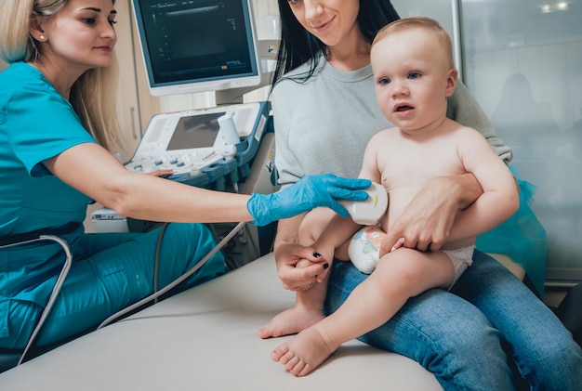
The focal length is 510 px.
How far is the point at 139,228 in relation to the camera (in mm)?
1860

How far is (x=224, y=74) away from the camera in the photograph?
2.16 metres

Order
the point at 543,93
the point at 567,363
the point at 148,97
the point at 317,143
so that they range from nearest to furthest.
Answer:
the point at 567,363
the point at 317,143
the point at 543,93
the point at 148,97

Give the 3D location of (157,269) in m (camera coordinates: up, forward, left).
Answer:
(-0.23, 1.55, 0.41)

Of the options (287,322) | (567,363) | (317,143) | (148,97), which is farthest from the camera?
(148,97)

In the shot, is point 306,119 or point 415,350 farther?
point 306,119

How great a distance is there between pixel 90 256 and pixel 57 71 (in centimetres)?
53

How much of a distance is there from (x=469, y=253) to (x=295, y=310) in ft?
1.29

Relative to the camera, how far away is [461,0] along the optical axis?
2084 mm

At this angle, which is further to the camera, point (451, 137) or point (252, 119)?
point (252, 119)

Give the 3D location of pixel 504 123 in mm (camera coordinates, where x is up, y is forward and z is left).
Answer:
(302, 2117, -888)

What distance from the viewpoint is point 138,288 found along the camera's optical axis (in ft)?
4.84

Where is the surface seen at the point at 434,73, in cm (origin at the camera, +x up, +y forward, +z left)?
(26, 107, -30)

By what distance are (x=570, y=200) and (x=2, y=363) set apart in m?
2.06

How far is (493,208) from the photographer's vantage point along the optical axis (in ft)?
3.32

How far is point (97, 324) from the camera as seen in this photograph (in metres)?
1.36

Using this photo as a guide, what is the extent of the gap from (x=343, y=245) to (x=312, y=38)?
584 mm

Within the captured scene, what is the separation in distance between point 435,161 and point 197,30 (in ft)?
4.49

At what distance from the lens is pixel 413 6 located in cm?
218

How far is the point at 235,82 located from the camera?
2150 mm

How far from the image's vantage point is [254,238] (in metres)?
2.06

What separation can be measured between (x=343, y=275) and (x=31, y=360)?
2.28ft

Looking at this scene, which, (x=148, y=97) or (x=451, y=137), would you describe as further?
(x=148, y=97)
